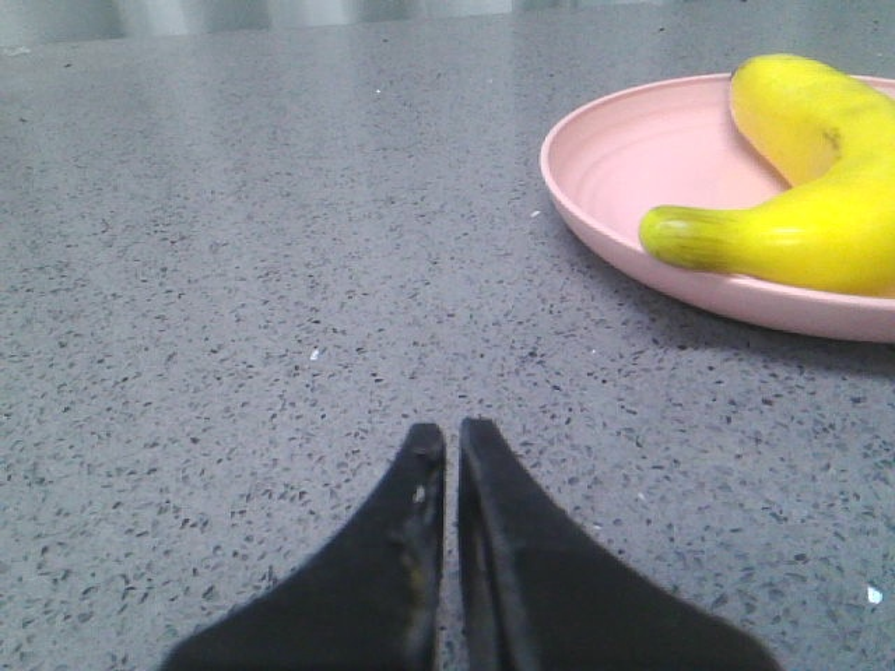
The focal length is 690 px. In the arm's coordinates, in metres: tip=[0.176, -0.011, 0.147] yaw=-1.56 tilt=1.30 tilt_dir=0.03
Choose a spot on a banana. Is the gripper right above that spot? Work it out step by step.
Banana: at (811, 196)
Going straight down, the gripper lands at: (445, 632)
Gap right in the picture ≈ 0.102 m
Gap up in the picture ≈ 0.101 m
Picture right, in the arm's axes = (cos(yaw), sin(yaw)) = (cos(-1.56), sin(-1.56)) = (0.011, -1.000)
Picture up, in the arm's axes = (-sin(yaw), cos(yaw)) = (1.000, 0.011)
Move = gap right × picture right + gap up × picture up = 0.102 × (0.011, -1.000) + 0.101 × (1.000, 0.011) = (0.102, -0.101) m
New position = tip + move = (0.176, -0.011) + (0.102, -0.101) = (0.278, -0.112) m
Length of the move = √(0.102² + (-0.101)²) = 0.144 m
Lined up (within 0.02 m)? 0.144 ≥ 0.02, so no
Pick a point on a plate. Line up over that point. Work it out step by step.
Plate: at (629, 168)
Going straight down, the gripper lands at: (445, 632)
Gap right in the picture ≈ 0.082 m
Gap up in the picture ≈ 0.213 m
Picture right, in the arm's axes = (cos(yaw), sin(yaw)) = (cos(-1.56), sin(-1.56)) = (0.011, -1.000)
Picture up, in the arm's axes = (-sin(yaw), cos(yaw)) = (1.000, 0.011)
Move = gap right × picture right + gap up × picture up = 0.082 × (0.011, -1.000) + 0.213 × (1.000, 0.011) = (0.214, -0.080) m
New position = tip + move = (0.176, -0.011) + (0.214, -0.080) = (0.390, -0.091) m
Length of the move = √(0.214² + (-0.080)²) = 0.228 m
Already lined up (within 0.02 m)? 0.228 ≥ 0.02, so no
